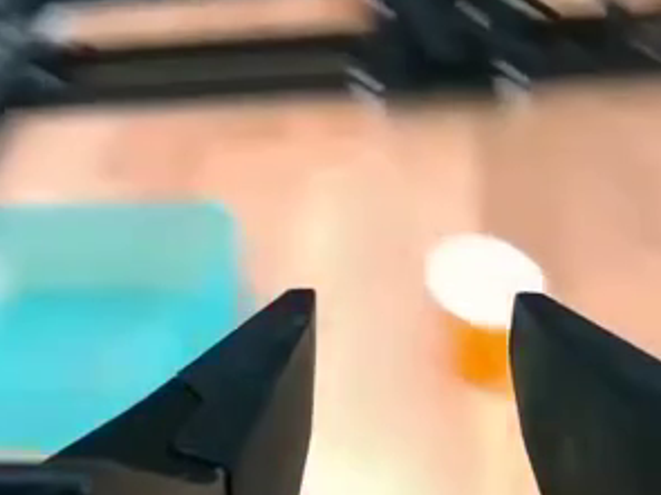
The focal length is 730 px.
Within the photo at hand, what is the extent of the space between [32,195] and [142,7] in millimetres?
261

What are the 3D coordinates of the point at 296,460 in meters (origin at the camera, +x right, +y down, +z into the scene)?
(-0.004, 0.026, 0.093)

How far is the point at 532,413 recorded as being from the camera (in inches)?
3.73

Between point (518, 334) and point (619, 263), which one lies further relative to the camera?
point (619, 263)

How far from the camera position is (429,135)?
0.513m

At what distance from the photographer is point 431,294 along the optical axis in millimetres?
417

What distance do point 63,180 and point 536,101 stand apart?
0.355 metres

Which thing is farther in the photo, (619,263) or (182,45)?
(182,45)

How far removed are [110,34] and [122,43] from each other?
0.027m

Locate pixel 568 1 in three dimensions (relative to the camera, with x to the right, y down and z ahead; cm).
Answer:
(19.6, -20.3, 57.9)

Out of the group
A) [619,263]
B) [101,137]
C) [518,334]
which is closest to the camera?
[518,334]

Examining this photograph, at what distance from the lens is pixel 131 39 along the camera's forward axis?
65.4 centimetres

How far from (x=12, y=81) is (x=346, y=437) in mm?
452

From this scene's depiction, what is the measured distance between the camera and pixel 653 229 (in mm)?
421

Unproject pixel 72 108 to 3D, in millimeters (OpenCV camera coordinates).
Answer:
(-218, -118, 612)

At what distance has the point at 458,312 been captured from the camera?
335 mm

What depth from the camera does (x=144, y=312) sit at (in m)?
0.441

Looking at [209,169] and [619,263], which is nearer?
[619,263]

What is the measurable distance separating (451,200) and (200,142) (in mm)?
203

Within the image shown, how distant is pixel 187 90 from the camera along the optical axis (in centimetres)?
59.5

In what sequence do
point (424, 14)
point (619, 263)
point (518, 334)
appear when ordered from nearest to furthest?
1. point (518, 334)
2. point (619, 263)
3. point (424, 14)

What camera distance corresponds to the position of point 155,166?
539mm

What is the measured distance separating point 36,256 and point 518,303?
1.302ft
